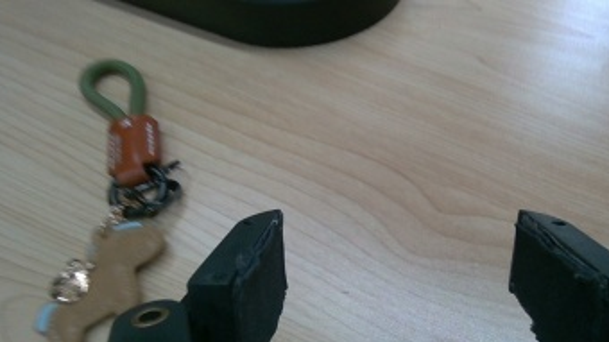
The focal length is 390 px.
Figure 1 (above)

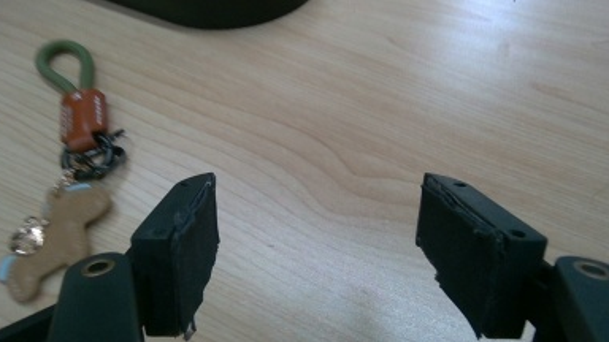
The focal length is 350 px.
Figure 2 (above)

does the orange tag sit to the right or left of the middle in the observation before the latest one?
Left

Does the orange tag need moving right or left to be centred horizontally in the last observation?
Right

